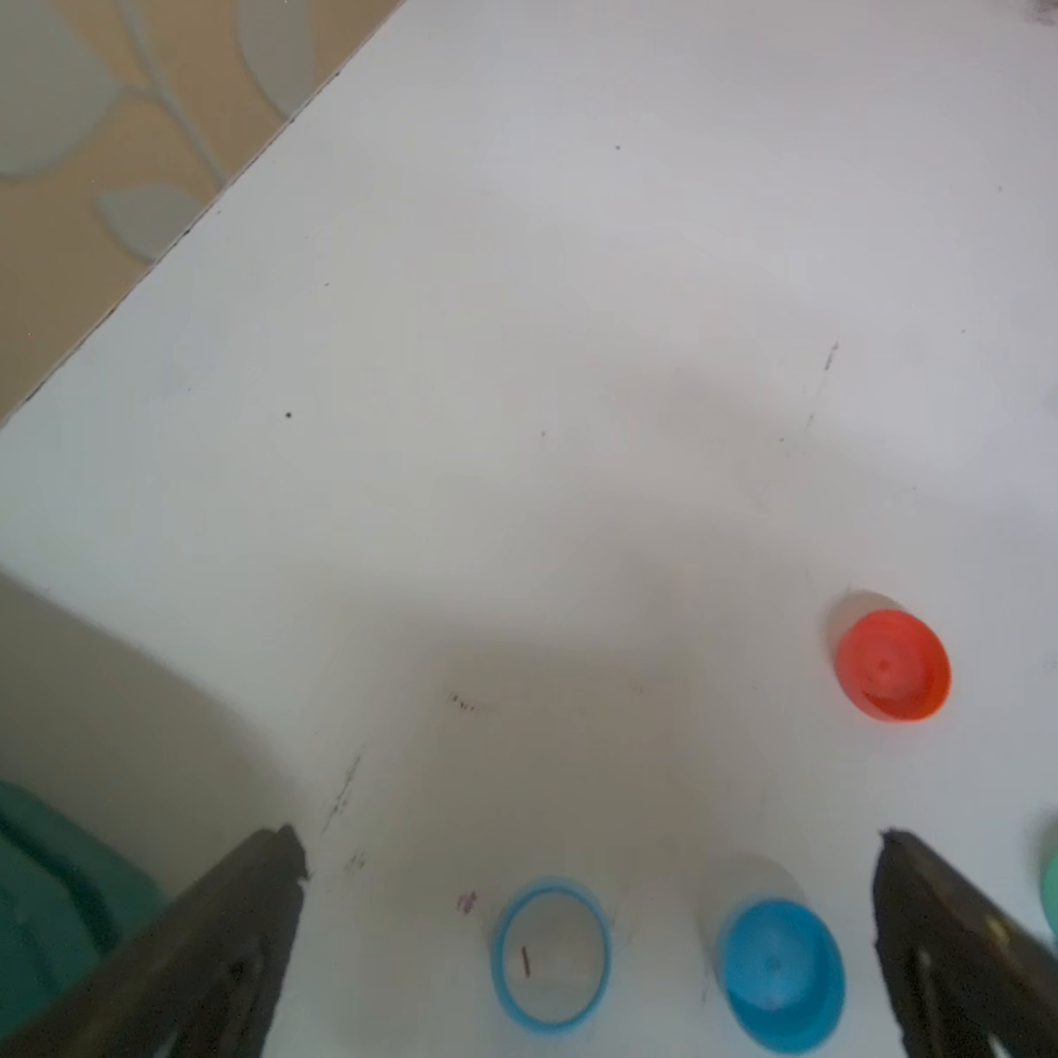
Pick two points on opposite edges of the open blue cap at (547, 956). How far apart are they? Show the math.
Real size ≈ 2.5 cm
Opposite edges: (491, 953), (609, 961)
Size in pixels = √((609 - 491)² + (961 - 953)²) = 118 px
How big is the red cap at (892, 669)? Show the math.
Real size ≈ 2.9 cm
Opposite edges: (856, 706), (931, 631)
Size in pixels = √((931 - 856)² + (706 - 631)²) = 106 px
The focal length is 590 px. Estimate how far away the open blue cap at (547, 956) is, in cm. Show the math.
Distance = focal length × real size / size in pixels = 590 × 2.5 / 118 = 12.5 cm
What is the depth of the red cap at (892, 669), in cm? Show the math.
Distance = focal length × real size / size in pixels = 590 × 2.9 / 106 = 16.1 cm
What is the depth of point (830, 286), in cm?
21.3
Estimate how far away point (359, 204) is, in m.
0.227
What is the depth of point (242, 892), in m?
0.081
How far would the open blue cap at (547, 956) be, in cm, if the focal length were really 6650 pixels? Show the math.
Distance = focal length × real size / size in pixels = 6650 × 2.5 / 118 = 140.9 cm
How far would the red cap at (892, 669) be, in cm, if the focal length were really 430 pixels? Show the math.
Distance = focal length × real size / size in pixels = 430 × 2.9 / 106 = 11.8 cm
